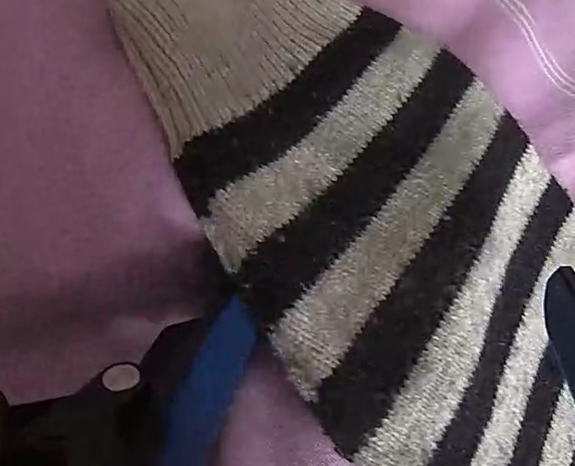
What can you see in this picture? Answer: A knitted garment lies on pinkish-purple fabric, with parts of my black and blue gripper at the edges.
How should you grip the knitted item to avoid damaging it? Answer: Gently, without snagging the knit.
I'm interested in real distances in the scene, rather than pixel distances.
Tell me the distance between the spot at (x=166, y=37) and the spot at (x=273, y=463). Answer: Approximately 10 centimeters.
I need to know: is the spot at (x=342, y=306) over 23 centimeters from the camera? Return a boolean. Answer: False
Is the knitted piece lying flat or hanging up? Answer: It is lying flat.
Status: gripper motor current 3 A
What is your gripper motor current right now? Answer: My gripper motor current is 3 A.
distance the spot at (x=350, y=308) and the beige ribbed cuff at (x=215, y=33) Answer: Approximately 8 centimeters.
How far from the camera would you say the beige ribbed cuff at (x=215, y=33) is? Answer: Approximately 13 centimeters.
